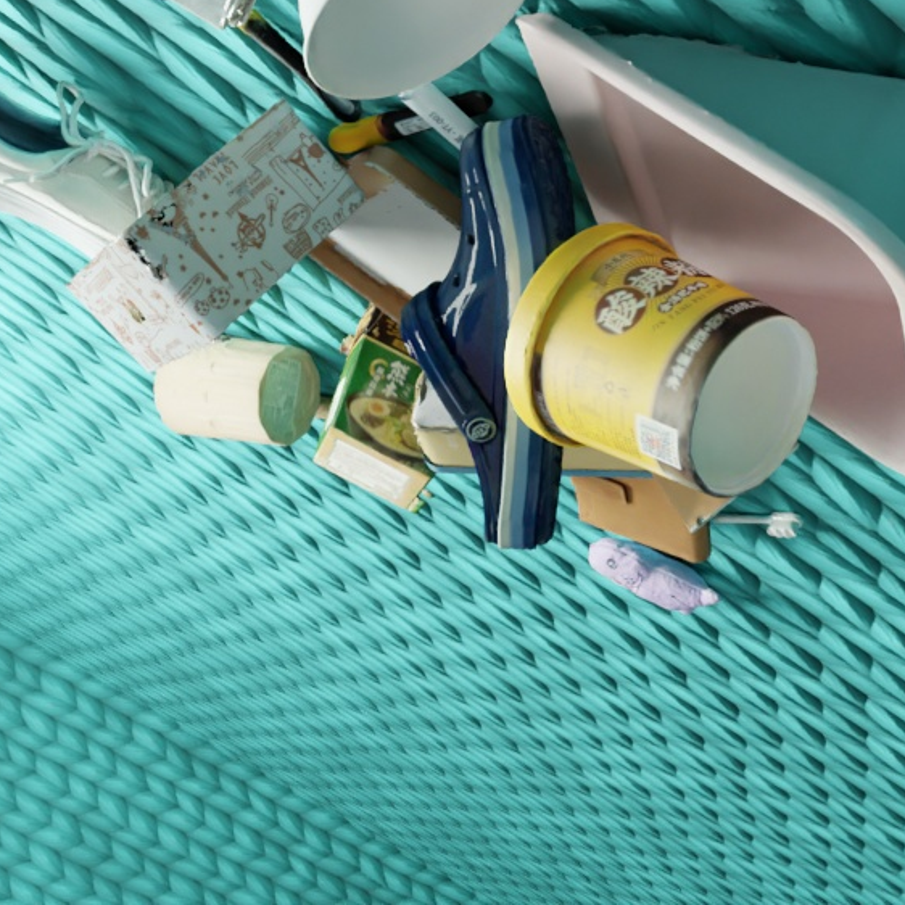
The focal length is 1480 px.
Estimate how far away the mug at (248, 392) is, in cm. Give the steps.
Opposite edges: (153, 379), (320, 399)
Actual size across the view ≈ 13.5 cm
Size in pixels = sqrt((320 - 153)^2 + (399 - 379)^2) = 168 px
Depth = focal length * actual size / size in pixels = 1480 * 13.5 / 168 = 118.9 cm
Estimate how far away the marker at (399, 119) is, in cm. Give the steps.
Opposite edges: (328, 145), (490, 95)
Actual size across the view ≈ 9.6 cm
Size in pixels = sqrt((490 - 328)^2 + (145 - 95)^2) = 170 px
Depth = focal length * actual size / size in pixels = 1480 * 9.6 / 170 = 83.6 cm
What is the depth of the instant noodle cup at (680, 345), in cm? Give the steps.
Opposite edges: (515, 306), (812, 404)
Actual size across the view ≈ 15.4 cm
Size in pixels = sqrt((812 - 515)^2 + (404 - 306)^2) = 313 px
Depth = focal length * actual size / size in pixels = 1480 * 15.4 / 313 = 72.8 cm
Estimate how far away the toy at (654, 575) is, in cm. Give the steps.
Opposite edges: (589, 548), (714, 604)
Actual size across the view ≈ 11.2 cm
Size in pixels = sqrt((714 - 589)^2 + (604 - 548)^2) = 137 px
Depth = focal length * actual size / size in pixels = 1480 * 11.2 / 137 = 121.0 cm
